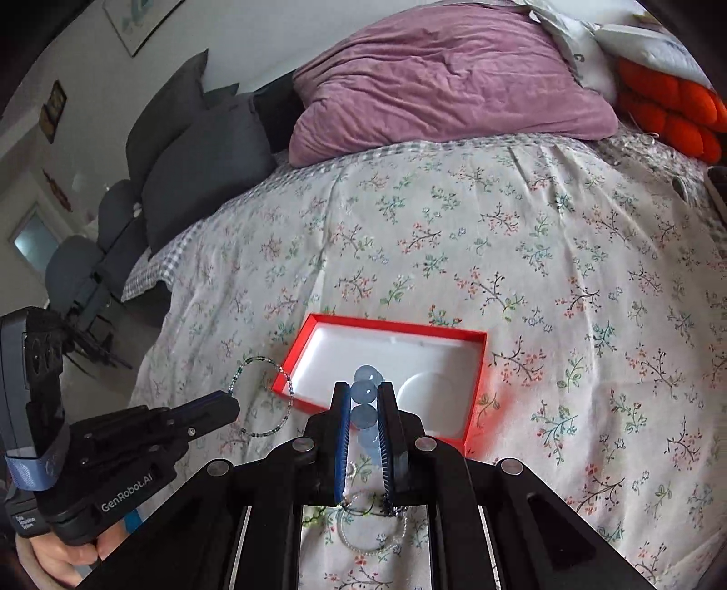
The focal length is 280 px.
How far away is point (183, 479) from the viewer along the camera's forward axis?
0.273m

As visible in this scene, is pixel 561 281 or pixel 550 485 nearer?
pixel 550 485

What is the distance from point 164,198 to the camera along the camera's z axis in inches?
28.83

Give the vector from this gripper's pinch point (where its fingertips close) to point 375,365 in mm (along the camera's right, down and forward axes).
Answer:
(9, 4, 122)

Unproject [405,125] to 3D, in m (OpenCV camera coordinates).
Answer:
(0.088, -0.418, 0.495)

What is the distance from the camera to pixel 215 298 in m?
0.515

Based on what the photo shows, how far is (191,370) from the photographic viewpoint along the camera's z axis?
0.401 metres

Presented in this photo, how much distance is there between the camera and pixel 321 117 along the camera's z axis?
1.732ft

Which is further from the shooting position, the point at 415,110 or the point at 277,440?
the point at 415,110

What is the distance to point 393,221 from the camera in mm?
384

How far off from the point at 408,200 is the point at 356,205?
0.084m

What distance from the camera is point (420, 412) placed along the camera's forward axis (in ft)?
0.691

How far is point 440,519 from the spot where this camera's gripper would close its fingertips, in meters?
0.083

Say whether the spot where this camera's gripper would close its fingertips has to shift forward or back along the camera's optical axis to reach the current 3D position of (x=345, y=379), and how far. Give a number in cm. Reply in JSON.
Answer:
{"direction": "forward", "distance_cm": 12.3}

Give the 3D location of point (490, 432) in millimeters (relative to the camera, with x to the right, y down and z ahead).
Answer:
(108, 97, 209)

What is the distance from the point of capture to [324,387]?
0.251m

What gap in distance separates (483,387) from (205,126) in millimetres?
1039

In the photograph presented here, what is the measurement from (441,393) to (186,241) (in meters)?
0.901

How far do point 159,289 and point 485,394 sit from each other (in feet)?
3.194

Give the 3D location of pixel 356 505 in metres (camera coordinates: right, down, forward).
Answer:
(-0.008, 0.169, 0.215)

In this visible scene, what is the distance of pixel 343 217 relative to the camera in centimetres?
41.6

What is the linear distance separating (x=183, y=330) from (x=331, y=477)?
1.829 feet

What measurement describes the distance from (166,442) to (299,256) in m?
0.373

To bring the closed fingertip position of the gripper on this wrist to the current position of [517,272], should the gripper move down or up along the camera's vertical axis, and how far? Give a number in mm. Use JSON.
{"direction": "up", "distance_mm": 91}

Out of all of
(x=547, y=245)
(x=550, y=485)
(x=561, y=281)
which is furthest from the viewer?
(x=547, y=245)

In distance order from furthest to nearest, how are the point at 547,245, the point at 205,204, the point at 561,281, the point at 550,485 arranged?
1. the point at 205,204
2. the point at 547,245
3. the point at 561,281
4. the point at 550,485

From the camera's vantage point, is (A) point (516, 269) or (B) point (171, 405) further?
(B) point (171, 405)
